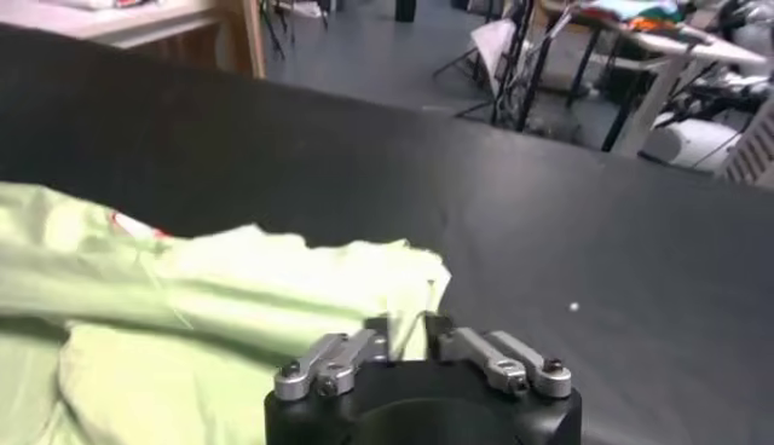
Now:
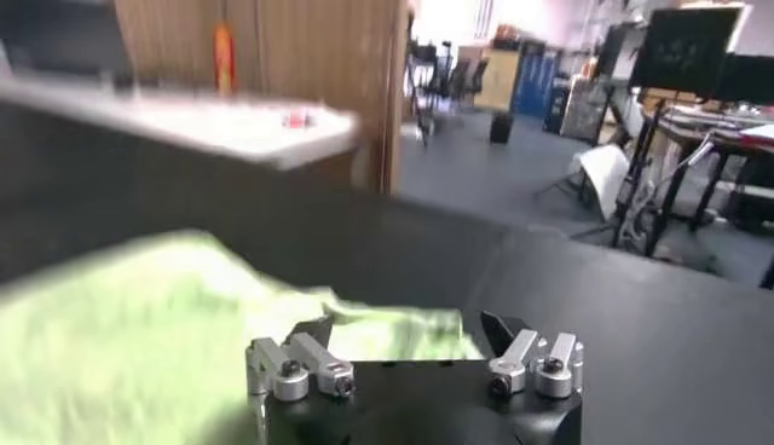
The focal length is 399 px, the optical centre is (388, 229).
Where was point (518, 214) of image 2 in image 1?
[415, 95]
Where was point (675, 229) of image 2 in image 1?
[551, 102]
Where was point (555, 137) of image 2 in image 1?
[462, 13]
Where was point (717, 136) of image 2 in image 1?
[577, 8]
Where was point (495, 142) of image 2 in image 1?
[400, 19]
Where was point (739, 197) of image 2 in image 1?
[611, 70]
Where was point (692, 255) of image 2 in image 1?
[564, 127]
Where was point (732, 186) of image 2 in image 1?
[605, 59]
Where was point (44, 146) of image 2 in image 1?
out of view
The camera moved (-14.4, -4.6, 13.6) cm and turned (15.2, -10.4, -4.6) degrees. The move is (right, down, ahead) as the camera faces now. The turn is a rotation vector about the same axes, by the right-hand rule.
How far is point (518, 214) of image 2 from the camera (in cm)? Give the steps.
Match in image 1: (415, 95)
Lens distortion: small
Without the rotation = (415, 95) rotated by (-15.2, 10.4, 4.6) degrees = (493, 209)
Parallax in x = 493 - 518 = -25 px
Pixels from centre = 493 - 388 = 105 px
Depth = (focal length × move right - pixels from centre × move ahead) / parallax = (399 × (-14.4) - 105 × 13.6) / (-25) = (-5745.6 - 1428) / (-25) = -7173.6 / (-25) = 286.9 cm
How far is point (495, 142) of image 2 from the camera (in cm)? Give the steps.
Match in image 1: (400, 19)
Lens distortion: small
Without the rotation = (400, 19) rotated by (-15.2, 10.4, 4.6) degrees = (481, 141)
Parallax in x = 481 - 495 = -14 px
Pixels from centre = 481 - 388 = 93 px
Depth = (focal length × move right - pixels from centre × move ahead) / parallax = (399 × (-14.4) - 93 × 13.6) / (-14) = (-5745.6 - 1264.8) / (-14) = -7010.4 / (-14) = 500.7 cm
